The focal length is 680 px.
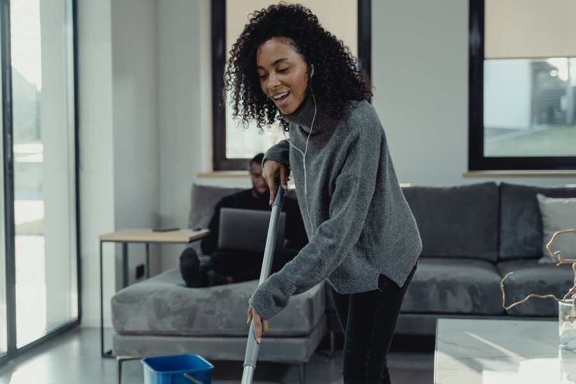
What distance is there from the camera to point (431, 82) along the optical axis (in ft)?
13.6

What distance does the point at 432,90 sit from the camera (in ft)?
13.6

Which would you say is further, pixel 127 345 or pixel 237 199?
pixel 237 199

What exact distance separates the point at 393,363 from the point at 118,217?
1768 millimetres

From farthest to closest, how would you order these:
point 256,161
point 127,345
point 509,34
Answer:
point 509,34
point 256,161
point 127,345

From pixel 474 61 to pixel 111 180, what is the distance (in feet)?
7.57

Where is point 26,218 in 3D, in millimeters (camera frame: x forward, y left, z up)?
(3379, 1295, -132)

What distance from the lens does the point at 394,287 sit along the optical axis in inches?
59.0

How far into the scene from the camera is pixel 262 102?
62.1 inches

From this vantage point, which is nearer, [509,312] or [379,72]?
[509,312]

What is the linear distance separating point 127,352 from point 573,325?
1.81 m

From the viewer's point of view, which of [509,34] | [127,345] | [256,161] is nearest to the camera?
[127,345]

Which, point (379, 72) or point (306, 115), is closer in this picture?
point (306, 115)

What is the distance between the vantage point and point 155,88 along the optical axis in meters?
4.37

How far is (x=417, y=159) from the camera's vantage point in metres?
4.18

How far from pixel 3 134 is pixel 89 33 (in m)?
0.96

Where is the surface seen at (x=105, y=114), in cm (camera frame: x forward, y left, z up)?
(385, 103, 44)

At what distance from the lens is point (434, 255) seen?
3.62 m

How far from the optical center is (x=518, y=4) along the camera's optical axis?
4172mm

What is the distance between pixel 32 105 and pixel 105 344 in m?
1.27

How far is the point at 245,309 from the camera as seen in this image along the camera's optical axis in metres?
2.82

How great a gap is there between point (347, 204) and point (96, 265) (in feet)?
9.30

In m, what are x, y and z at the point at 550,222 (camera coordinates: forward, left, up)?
(3.49, -1.34, -0.16)
